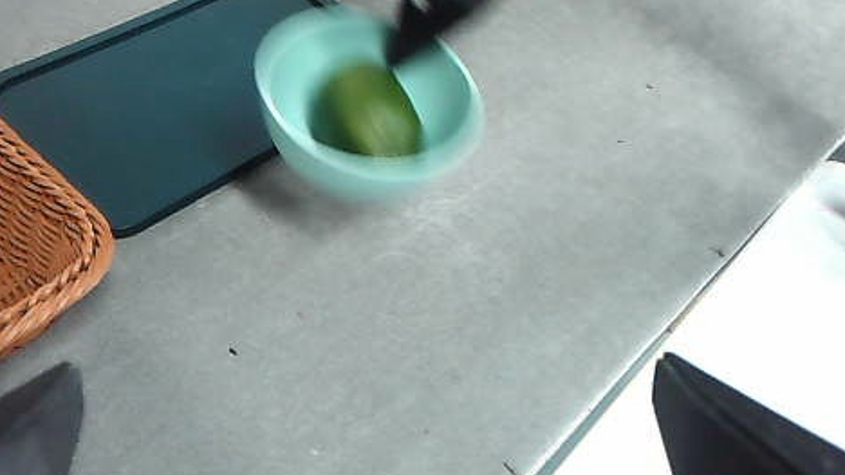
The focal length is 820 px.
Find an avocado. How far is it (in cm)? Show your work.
Location: (369, 111)
Edges: (338, 70), (404, 154)
Span in the image = √((404 − 338)² + (154 − 70)²) = 107 px
Physical span ≈ 6.5 cm
Depth = focal length × physical span / span in the image = 820 × 6.5 / 107 = 49.8 cm
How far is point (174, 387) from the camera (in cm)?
43.1
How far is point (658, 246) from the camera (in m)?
0.538
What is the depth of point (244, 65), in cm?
59.9
